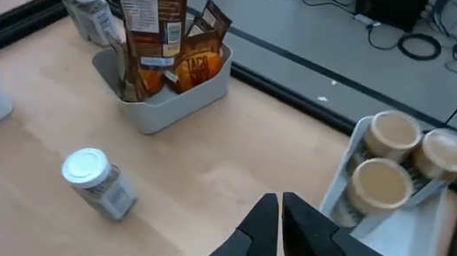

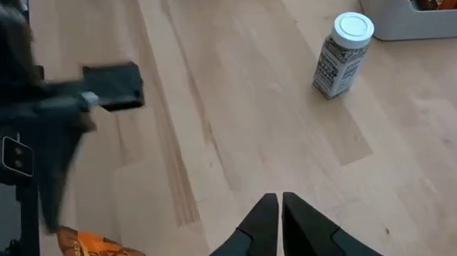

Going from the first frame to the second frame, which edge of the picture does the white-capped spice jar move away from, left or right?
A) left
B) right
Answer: A)
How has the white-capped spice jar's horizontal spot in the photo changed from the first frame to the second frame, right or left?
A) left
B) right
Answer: B)
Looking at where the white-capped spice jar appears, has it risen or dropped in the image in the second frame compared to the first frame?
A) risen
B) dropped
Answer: A)
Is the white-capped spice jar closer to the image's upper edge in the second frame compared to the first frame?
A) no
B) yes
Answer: B)
